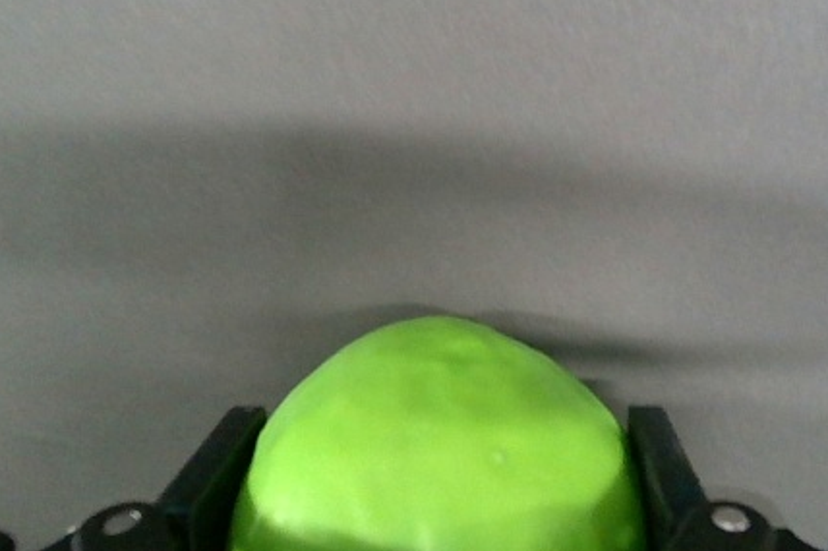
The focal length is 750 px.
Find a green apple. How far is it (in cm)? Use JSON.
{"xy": [440, 488], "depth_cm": 10.9}
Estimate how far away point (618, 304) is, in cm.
16.4
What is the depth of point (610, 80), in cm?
15.6
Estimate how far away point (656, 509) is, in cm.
12.2
